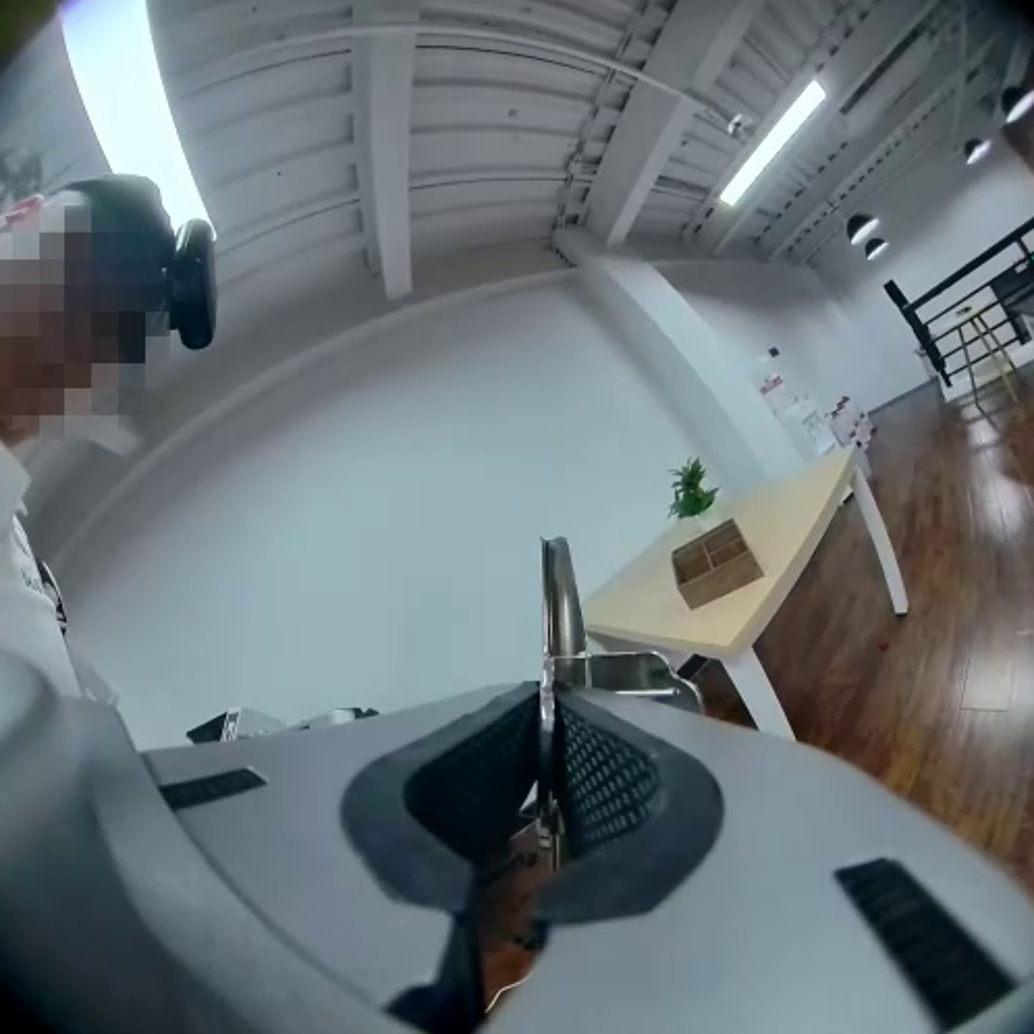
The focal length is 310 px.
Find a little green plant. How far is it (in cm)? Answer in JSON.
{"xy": [692, 486], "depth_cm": 106.0}
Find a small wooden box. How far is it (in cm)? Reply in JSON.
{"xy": [713, 563], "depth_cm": 68.1}
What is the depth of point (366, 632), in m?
1.176
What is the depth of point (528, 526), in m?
1.446
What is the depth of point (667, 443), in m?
1.763
